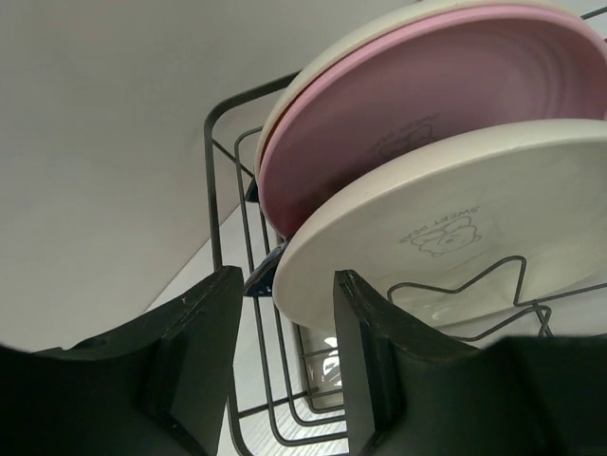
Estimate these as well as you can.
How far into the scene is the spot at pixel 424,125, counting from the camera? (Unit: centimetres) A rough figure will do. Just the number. 21
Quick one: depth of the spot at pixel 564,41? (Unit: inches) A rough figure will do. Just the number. 6
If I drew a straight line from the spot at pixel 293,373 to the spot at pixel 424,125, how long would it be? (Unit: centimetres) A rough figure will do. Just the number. 20
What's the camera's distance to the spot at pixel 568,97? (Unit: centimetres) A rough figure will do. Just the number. 20
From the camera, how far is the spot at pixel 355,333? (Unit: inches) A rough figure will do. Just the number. 4
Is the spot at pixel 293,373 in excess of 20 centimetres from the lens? yes
